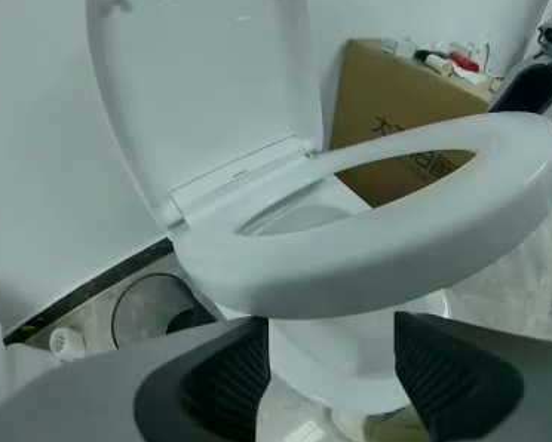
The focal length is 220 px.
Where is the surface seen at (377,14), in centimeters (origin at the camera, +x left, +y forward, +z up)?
(-33.1, 58.4, 77.9)

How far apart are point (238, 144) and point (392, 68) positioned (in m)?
0.532

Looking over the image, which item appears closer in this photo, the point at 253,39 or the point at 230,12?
the point at 230,12

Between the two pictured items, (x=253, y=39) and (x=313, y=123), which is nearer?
(x=253, y=39)

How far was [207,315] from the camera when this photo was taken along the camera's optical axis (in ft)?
2.454

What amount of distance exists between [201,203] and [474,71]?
40.62 inches

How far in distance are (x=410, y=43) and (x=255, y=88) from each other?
23.20 inches

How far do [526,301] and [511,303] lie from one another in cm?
10.9

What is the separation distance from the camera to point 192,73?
1.111 ft

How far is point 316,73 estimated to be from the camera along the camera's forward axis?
0.405m

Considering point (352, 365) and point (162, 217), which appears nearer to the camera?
point (352, 365)

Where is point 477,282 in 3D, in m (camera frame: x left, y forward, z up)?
(-0.857, 0.717, -0.292)

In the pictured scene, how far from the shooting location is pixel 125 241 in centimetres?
78.6

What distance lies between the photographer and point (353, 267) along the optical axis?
72 millimetres

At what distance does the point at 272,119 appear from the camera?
47.2cm

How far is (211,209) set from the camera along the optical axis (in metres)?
0.453

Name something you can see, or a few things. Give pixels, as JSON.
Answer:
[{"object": "seat", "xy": [379, 236]}]

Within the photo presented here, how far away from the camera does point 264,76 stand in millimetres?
406
